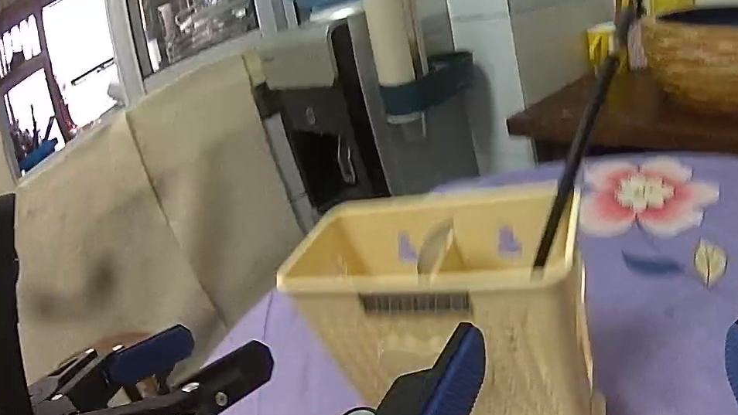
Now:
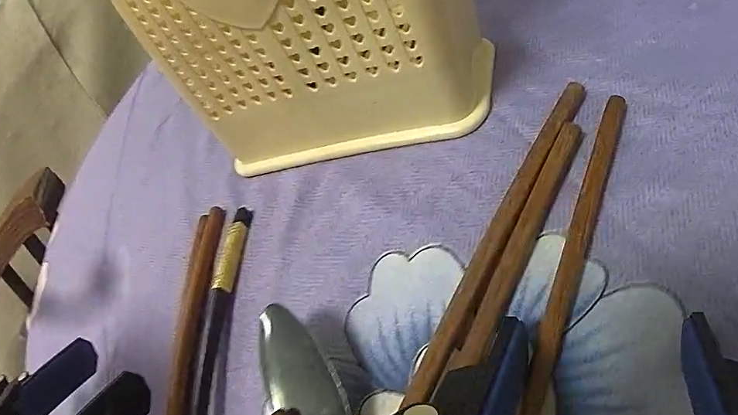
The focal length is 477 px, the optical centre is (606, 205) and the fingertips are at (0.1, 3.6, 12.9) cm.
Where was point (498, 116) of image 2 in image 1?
out of view
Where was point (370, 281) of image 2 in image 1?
out of view
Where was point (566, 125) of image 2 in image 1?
out of view
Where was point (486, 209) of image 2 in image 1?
out of view
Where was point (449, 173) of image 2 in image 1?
out of view
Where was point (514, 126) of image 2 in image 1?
out of view
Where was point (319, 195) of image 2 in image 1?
out of view
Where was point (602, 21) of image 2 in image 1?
[681, 383]
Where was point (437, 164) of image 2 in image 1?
out of view
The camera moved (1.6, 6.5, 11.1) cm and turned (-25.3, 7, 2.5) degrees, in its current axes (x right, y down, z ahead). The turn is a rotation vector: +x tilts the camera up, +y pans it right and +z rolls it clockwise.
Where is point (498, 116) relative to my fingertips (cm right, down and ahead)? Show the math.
In image 1: out of view, so can't triangulate
Estimated depth ≈ 18.1 cm
Right of the camera ≈ -4.2 cm
Down from the camera ≈ -3.5 cm
From the fingertips = (right, down, depth) - fingertips = (-4.2, -3.5, 18.1) - (0.1, 3.6, 12.9) = (-4.3, -7.1, 5.2) cm
Between the fingers? no
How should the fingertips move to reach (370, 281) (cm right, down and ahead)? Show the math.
In image 1: out of view, so can't triangulate
Estimated depth ≈ 14.3 cm
Right of the camera ≈ -7.9 cm
Down from the camera ≈ 2.5 cm
From the fingertips = (right, down, depth) - fingertips = (-7.9, 2.5, 14.3) - (0.1, 3.6, 12.9) = (-8.0, -1.1, 1.4) cm
Between the fingers? no
